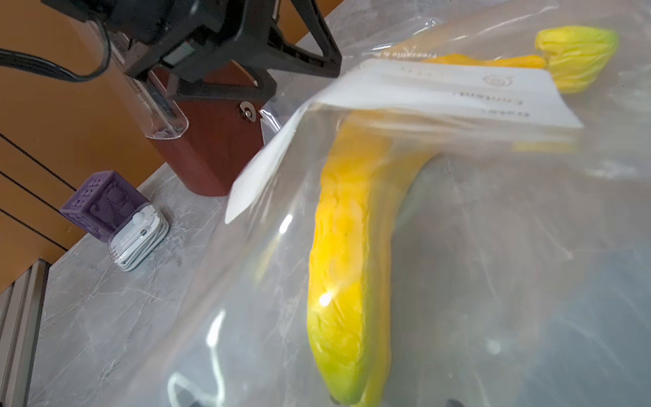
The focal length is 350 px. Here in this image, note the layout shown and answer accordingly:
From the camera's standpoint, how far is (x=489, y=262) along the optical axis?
0.572ft

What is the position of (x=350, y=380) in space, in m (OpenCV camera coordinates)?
(0.010, 0.062, 0.127)

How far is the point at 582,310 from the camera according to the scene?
142mm

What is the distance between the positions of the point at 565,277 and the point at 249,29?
0.180 meters

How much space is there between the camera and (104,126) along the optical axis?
46.1 cm

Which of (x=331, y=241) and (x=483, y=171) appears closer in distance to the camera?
(x=331, y=241)

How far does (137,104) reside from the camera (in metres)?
0.321

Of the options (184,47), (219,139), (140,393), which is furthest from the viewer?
(219,139)

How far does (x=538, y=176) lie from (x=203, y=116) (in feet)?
0.881

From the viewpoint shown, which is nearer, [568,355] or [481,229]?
[568,355]

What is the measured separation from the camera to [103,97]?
0.450 meters

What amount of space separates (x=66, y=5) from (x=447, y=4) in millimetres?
330

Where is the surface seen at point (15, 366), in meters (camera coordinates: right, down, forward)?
(-0.311, 0.152, 0.340)

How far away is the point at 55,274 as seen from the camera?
0.425 meters

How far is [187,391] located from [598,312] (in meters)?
0.225

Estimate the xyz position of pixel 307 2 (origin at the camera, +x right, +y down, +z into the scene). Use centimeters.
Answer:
(-1.1, -11.0, 21.0)

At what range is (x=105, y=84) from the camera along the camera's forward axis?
1.470ft

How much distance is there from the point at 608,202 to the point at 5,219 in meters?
0.614

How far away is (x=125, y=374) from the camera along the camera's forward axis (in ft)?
0.827

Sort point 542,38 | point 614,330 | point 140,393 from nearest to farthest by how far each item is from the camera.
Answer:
point 614,330, point 542,38, point 140,393

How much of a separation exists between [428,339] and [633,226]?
0.102 metres

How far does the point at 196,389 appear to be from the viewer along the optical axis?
21.2 cm

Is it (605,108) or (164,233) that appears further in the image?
(164,233)
